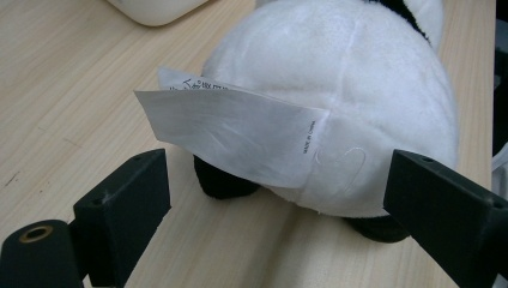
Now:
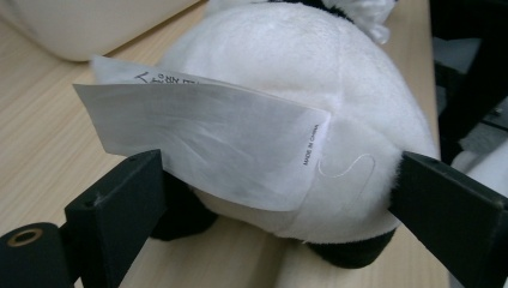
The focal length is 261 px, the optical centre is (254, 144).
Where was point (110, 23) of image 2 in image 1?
out of view
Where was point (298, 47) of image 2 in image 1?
moved
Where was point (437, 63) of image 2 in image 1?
[496, 48]
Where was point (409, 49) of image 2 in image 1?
[469, 24]
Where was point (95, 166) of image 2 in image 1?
hidden
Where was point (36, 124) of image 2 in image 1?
[118, 78]
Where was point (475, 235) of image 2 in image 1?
on the gripper
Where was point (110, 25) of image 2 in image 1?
out of view
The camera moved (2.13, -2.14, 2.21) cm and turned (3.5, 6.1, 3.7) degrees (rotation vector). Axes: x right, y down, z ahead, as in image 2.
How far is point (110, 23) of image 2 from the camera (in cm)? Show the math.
Match in image 1: out of view, so can't triangulate
Depth ~ 23.4 cm
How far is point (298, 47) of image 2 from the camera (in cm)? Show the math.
Match in image 1: it moved, so can't triangulate
Depth ~ 8.7 cm
